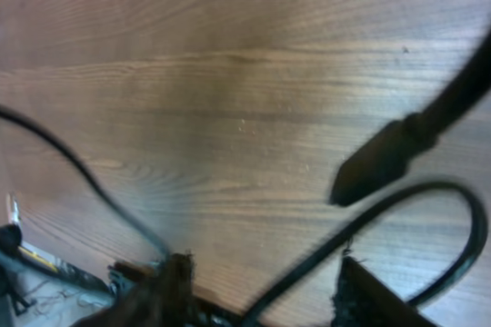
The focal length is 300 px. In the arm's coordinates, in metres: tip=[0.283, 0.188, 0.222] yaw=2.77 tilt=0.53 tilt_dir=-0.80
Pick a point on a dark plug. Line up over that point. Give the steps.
Dark plug: pixel (375, 166)
Where the gripper would land: (377, 153)
Gap right in the image ≈ 0.000 m
Gap up in the image ≈ -0.014 m
Image right, in the arm's axes = (cos(yaw), sin(yaw)) = (cos(2.77), sin(2.77)) = (-0.932, 0.363)
Image up, in the arm's axes = (-sin(yaw), cos(yaw)) = (-0.363, -0.932)
Move = gap right * image right + gap up * image up = 0.000 * (-0.932, 0.363) + (-0.014) * (-0.363, -0.932) = (0.005, 0.013) m
Goal = tip + move = (0.283, 0.188) + (0.005, 0.013) = (0.288, 0.201) m
Distance to move = sqrt(0.005^2 + 0.013^2) = 0.014 m
Lined up before moving (within 0.02 m)? 0.014 < 0.02, so yes
